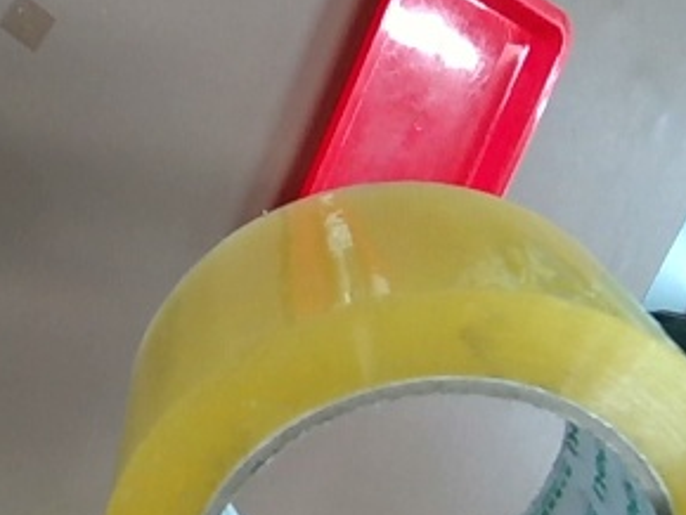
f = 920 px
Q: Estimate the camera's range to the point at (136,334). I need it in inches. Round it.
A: Looks like 27in.
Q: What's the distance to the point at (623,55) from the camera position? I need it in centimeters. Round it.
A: Around 105cm.
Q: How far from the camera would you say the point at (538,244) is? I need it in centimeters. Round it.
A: Roughly 15cm from the viewpoint.
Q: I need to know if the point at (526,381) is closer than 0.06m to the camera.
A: nope
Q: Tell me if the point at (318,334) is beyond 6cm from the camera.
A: yep
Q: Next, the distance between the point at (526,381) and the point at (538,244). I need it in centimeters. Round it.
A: Straight line: 2cm.
